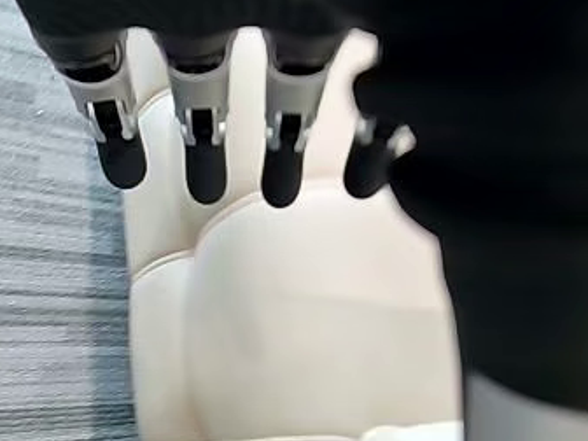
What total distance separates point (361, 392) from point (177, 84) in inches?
9.19

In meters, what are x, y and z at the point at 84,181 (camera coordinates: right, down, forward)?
(-0.256, -0.047, 0.679)

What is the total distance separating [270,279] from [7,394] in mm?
352

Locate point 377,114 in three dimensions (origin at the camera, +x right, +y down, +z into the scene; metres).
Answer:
(0.010, -0.013, 0.070)

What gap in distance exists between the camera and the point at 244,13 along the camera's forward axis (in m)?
0.083

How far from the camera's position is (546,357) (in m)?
0.065

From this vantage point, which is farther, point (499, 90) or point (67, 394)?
point (67, 394)

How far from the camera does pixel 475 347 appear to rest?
0.235ft

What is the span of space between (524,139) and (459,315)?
27 millimetres

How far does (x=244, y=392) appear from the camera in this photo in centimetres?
35.8

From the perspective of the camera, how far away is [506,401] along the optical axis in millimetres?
71

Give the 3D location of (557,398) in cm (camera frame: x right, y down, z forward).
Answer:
(3.3, 2.2, 6.7)

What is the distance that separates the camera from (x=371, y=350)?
34.1 cm

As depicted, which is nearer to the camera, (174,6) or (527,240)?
(527,240)

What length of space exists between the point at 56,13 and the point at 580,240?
80 mm

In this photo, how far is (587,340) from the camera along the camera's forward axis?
0.201 feet

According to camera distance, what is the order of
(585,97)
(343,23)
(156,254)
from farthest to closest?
(156,254) → (343,23) → (585,97)

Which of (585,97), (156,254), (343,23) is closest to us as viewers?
(585,97)

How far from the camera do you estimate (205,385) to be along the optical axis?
394 millimetres

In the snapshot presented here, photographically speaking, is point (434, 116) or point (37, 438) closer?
point (434, 116)

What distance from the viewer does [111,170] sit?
7.30 inches

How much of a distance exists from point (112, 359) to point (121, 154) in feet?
1.613

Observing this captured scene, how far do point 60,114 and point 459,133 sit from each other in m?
0.719
